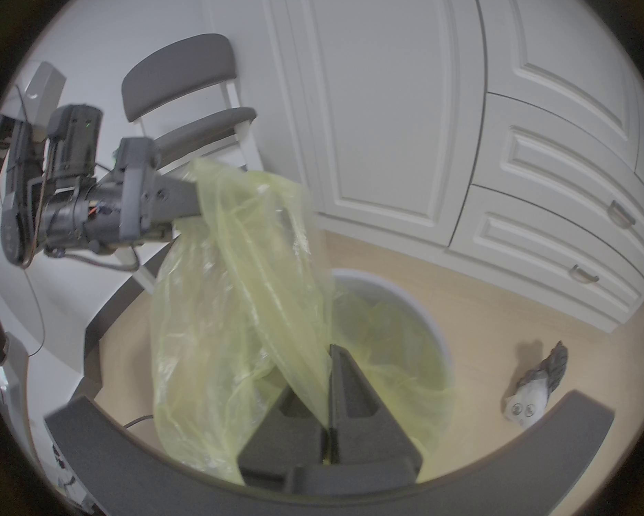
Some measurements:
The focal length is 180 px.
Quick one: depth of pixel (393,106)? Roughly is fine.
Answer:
Approximately 276 millimetres.
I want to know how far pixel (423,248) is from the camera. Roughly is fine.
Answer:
472 millimetres from the camera.
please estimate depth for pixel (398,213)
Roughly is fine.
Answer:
451 millimetres, roughly.
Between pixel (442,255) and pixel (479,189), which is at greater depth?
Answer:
Pixel (442,255) is further away.
